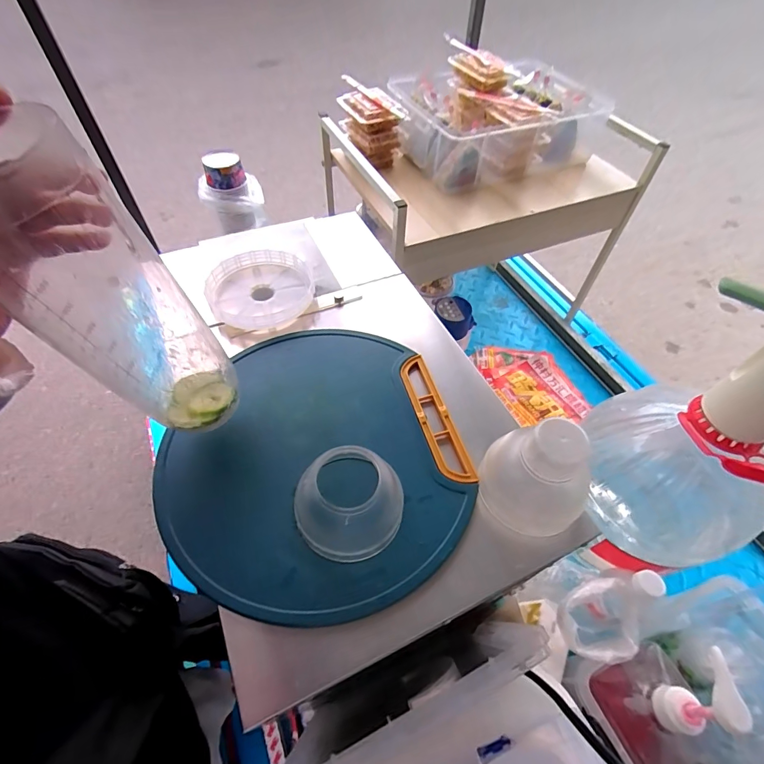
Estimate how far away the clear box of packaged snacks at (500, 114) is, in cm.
78.6
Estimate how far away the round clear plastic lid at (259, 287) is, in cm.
49.8
